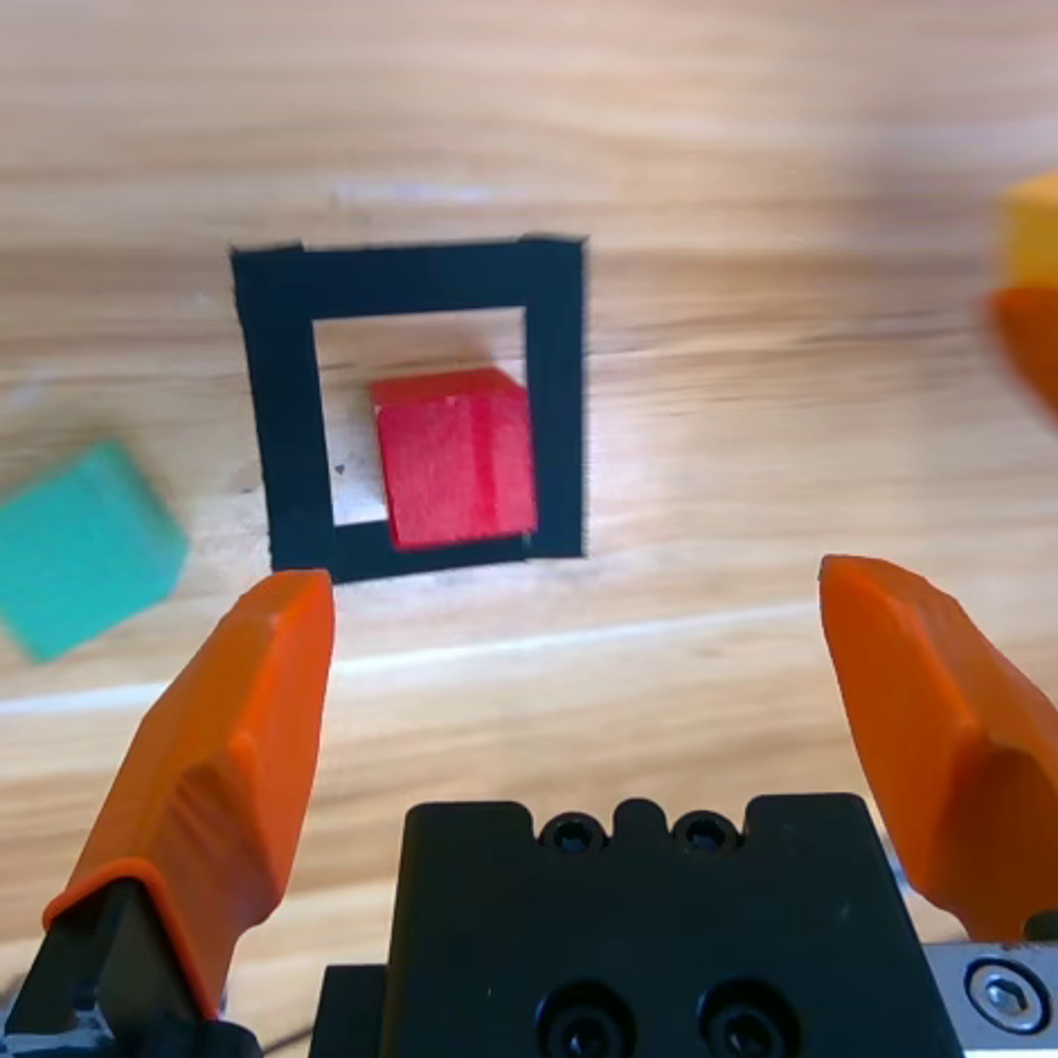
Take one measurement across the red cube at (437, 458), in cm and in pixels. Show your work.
Real size ≈ 4.0 cm
Opposite edges: (383, 467), (530, 445)
Apparent size = √((530 − 383)² + (467 − 445)²) = 149 px
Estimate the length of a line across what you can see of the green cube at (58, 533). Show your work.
Real size ≈ 4.1 cm
Opposite edges: (27, 484), (116, 622)
Apparent size = √((116 − 27)² + (622 − 484)²) = 164 px
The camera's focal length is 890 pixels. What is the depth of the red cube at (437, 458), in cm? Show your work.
Depth = focal length × real size ÷ apparent size = 890 × 4.0 ÷ 149 = 23.9 cm
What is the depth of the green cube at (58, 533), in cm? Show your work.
Depth = focal length × real size ÷ apparent size = 890 × 4.1 ÷ 164 = 22.2 cm
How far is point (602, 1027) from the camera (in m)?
0.064
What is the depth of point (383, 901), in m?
0.329
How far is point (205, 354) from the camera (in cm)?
25.2
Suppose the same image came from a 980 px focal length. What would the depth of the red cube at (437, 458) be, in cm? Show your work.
Depth = focal length × real size ÷ apparent size = 980 × 4.0 ÷ 149 = 26.3 cm
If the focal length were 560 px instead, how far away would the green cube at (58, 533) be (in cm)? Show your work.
Depth = focal length × real size ÷ apparent size = 560 × 4.1 ÷ 164 = 14.0 cm
